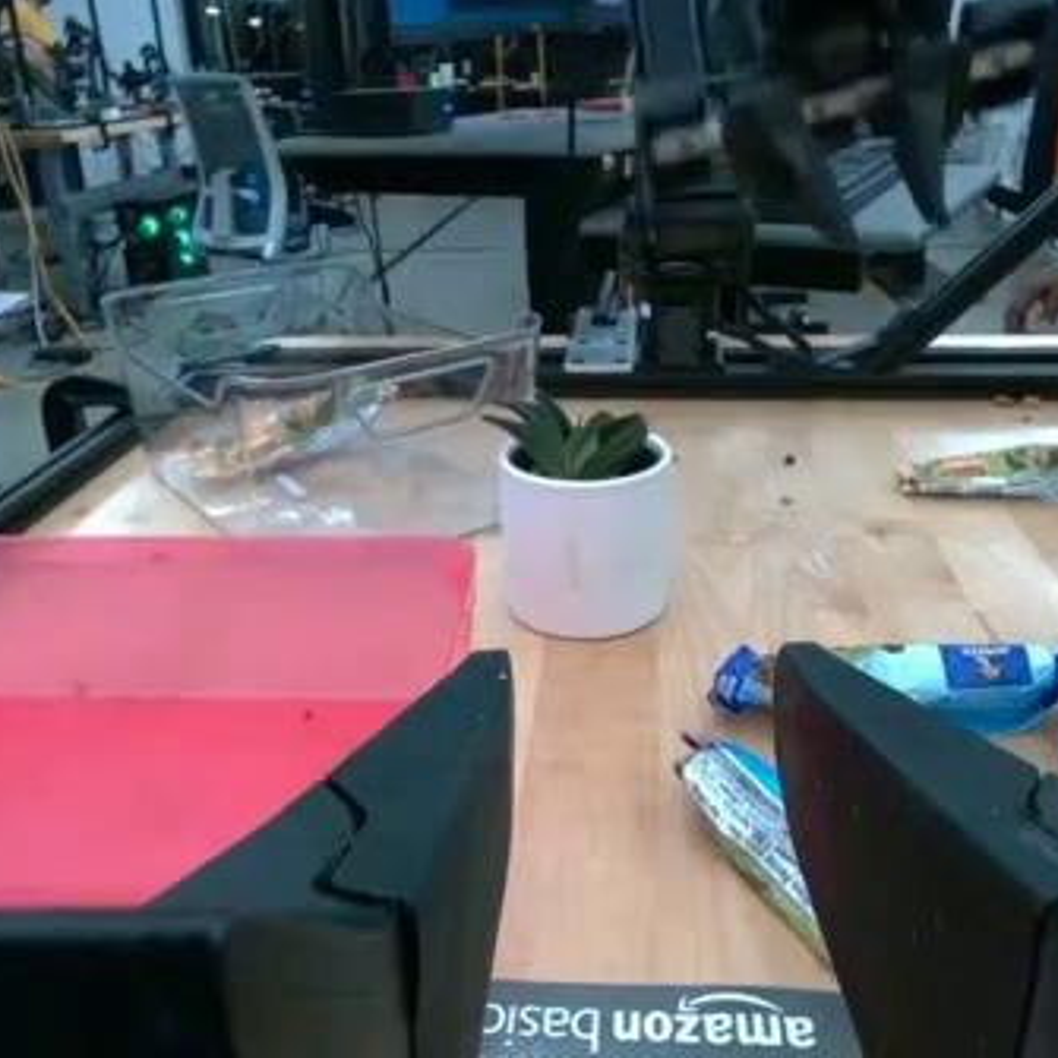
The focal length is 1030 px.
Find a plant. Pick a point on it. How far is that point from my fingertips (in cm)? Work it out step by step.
Where the fingertips would meet: at (636, 679), depth ≈ 11.0 cm
Plant: at (592, 446), depth ≈ 42.7 cm
Ahead = object depth - fingertip depth = 42.7 - 11.0 = 31.7 cm
Right of the fingertips ≈ 1.1 cm
Down from the fingertips ≈ -4.1 cm
Total distance = √(ahead² + right² + down²) = √(31.7² + 1.1² + (-4.1)²) = 32.0 cm
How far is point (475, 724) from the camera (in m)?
0.086
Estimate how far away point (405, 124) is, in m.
1.250
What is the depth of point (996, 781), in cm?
7.3
